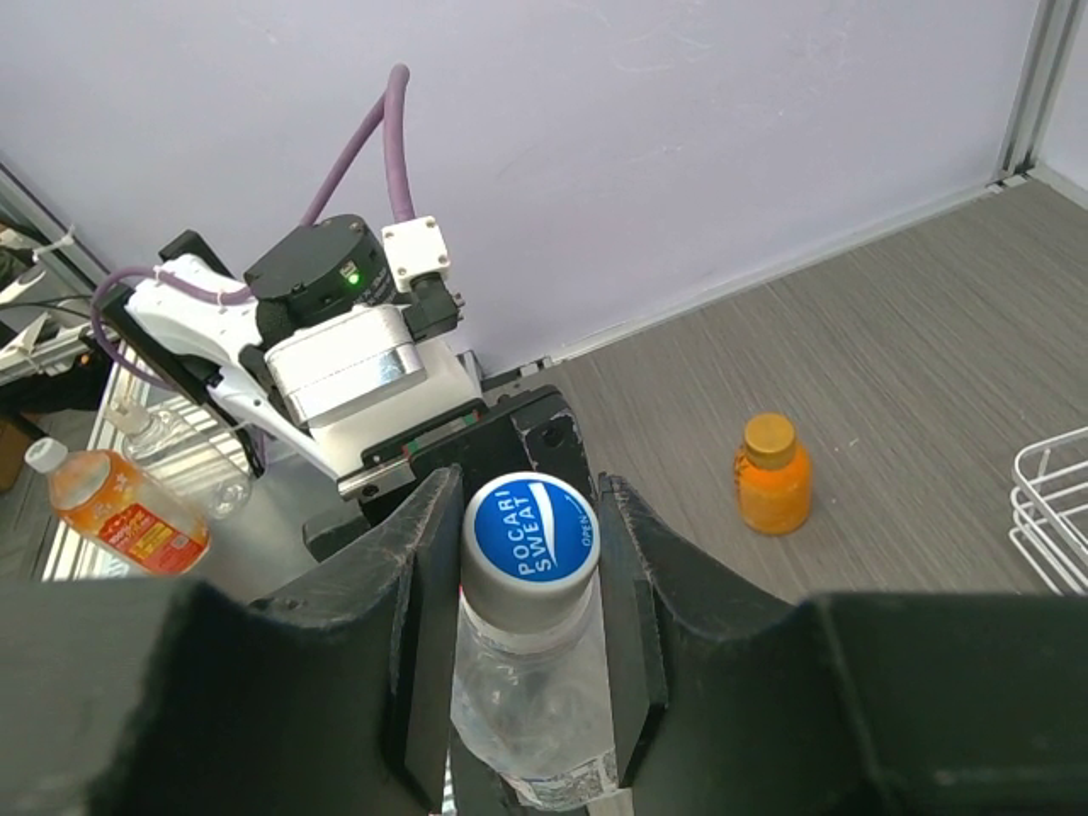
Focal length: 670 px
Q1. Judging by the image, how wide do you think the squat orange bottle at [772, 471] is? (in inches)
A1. around 2.3 inches

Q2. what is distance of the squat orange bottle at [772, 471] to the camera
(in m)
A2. around 0.525 meters

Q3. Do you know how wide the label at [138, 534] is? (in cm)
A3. around 5.1 centimeters

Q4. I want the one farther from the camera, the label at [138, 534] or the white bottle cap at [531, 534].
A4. the label

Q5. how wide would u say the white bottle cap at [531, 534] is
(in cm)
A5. around 2.6 centimeters

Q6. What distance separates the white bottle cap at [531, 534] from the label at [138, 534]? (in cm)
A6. around 70.4 centimeters

